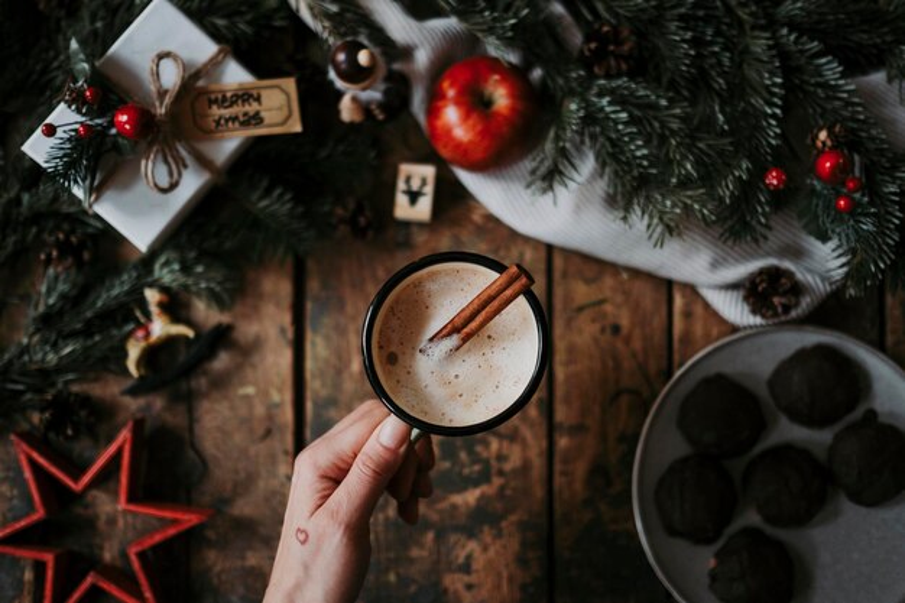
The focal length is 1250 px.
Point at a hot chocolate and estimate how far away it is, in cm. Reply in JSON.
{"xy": [444, 368], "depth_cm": 63.2}
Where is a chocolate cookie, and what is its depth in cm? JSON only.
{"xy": [816, 386], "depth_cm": 71.7}
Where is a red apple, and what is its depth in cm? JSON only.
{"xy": [482, 113], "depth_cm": 71.1}
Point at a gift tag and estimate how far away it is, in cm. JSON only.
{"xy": [242, 110], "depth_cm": 70.8}
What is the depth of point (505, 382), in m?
0.628
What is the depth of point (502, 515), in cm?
76.6
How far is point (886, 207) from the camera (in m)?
0.681
